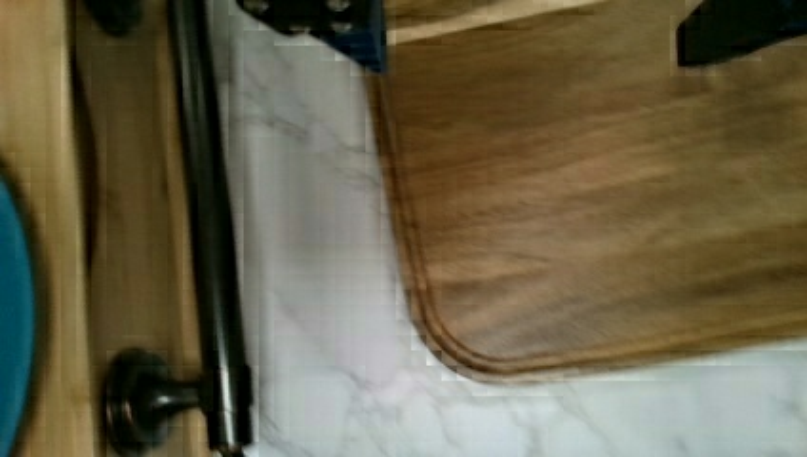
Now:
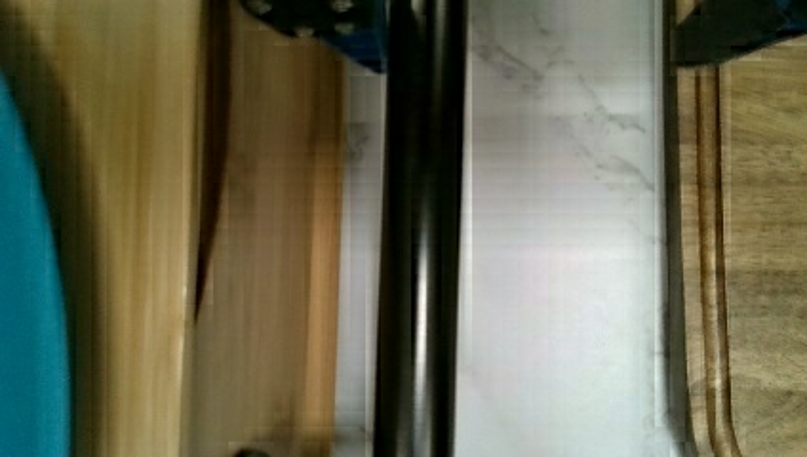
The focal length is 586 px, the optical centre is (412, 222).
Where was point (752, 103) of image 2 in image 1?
[414, 127]
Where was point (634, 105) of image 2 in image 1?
[360, 139]
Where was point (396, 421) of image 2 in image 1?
[205, 309]
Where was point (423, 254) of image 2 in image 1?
[207, 224]
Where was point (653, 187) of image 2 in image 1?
[379, 184]
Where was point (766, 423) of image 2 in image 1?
[453, 303]
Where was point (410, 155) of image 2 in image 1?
[195, 177]
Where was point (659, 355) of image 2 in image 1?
[397, 280]
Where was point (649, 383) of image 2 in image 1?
[394, 298]
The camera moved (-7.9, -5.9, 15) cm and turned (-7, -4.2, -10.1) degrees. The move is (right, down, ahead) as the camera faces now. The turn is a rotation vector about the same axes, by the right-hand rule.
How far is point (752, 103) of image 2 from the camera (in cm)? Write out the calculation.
Same point in image 1: (414, 127)
Lens distortion: small
Corrected for the turn = (414, 127) rotated by (7, 4.2, 10.1) degrees = (481, 57)
Disparity in x = 481 - 752 = -271 px
Pixels from centre = 481 - 412 = 69 px
Depth = (focal length * move right - pixels from centre * move ahead) / disparity = (586 * (-7.9) - 69 * 15) / (-271) = (-4629.4 - 1035) / (-271) = -5664.4 / (-271) = 20.9 cm
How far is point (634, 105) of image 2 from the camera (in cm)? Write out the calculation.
Same point in image 1: (360, 139)
Lens distortion: small
Corrected for the turn = (360, 139) rotated by (7, 4.2, 10.1) degrees = (424, 61)
Disparity in x = 424 - 634 = -210 px
Pixels from centre = 424 - 412 = 12 px
Depth = (focal length * move right - pixels from centre * move ahead) / disparity = (586 * (-7.9) - 12 * 15) / (-210) = (-4629.4 - 180) / (-210) = -4809.4 / (-210) = 22.9 cm
